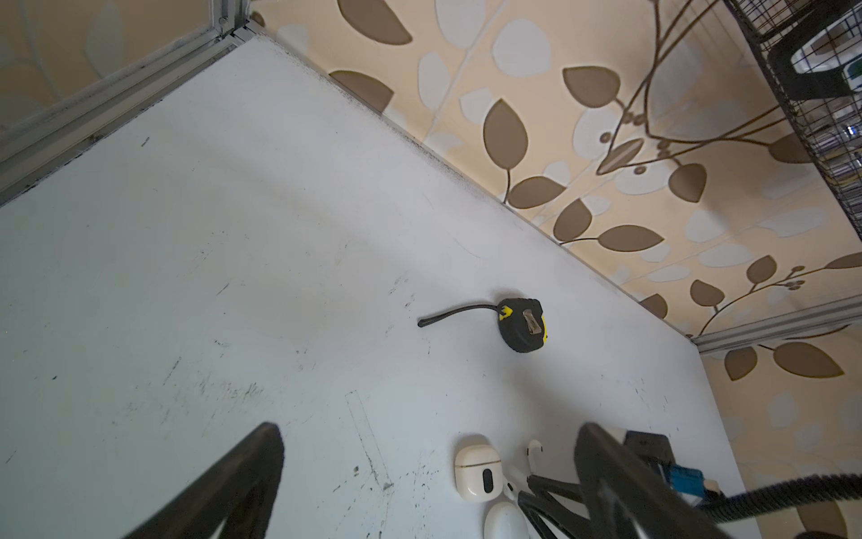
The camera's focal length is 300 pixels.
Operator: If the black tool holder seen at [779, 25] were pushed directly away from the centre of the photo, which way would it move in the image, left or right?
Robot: right
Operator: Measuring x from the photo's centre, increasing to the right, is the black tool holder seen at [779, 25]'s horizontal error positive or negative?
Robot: positive
